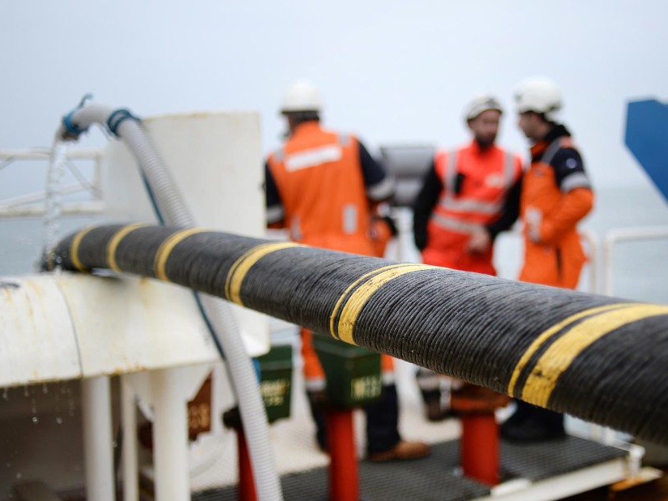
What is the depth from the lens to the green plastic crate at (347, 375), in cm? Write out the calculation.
Opposite edges: (341, 340), (341, 409)
Physical span across the line of sight ≈ 22.9 cm
Apparent span = 409 − 340 = 69 px
Focal length ≈ 830 px
Distance = focal length × physical span / apparent span = 830 × 22.9 / 69 = 275.5 cm
